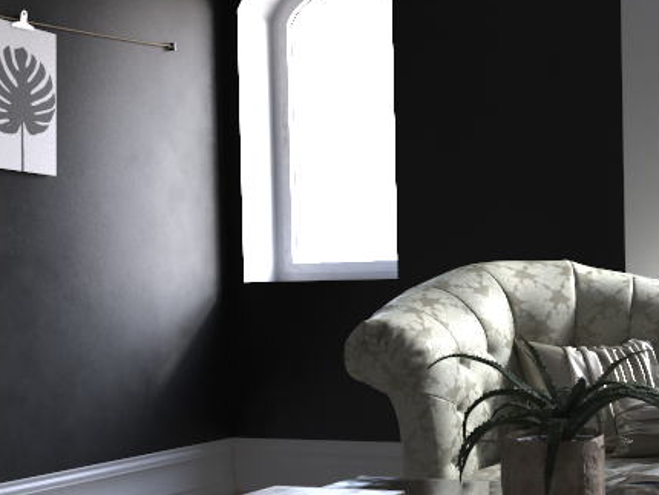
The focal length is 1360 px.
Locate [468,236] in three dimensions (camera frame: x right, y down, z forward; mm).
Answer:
(623, -49, 6097)

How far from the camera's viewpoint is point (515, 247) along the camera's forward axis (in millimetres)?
5983

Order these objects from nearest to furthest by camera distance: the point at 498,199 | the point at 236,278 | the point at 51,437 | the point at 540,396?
the point at 540,396 < the point at 51,437 < the point at 498,199 < the point at 236,278

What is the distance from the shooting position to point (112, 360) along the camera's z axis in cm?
593

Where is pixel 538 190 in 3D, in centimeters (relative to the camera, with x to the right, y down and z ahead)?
(92, -25, 593)

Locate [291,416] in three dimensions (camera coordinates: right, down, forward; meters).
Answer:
(-0.18, 0.81, 6.53)

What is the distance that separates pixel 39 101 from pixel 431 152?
1.71 meters

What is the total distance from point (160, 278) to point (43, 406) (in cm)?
93

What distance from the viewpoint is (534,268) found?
5.09 meters

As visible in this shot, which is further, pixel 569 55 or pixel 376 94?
pixel 376 94

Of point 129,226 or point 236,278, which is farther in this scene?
point 236,278

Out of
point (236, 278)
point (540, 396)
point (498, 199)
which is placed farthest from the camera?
point (236, 278)

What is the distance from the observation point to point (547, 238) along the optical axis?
5907 mm

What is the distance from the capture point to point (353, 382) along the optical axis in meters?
6.37

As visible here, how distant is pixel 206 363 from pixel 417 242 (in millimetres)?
1179

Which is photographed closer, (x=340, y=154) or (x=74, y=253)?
(x=74, y=253)

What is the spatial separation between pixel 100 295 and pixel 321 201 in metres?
1.41

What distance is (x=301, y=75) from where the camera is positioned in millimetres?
6926

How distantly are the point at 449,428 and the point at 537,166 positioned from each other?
1.89 metres

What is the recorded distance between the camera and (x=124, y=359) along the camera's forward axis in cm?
600

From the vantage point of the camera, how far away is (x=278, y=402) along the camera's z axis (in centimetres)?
657

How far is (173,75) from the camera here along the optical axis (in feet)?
21.0

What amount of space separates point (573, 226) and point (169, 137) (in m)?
1.89
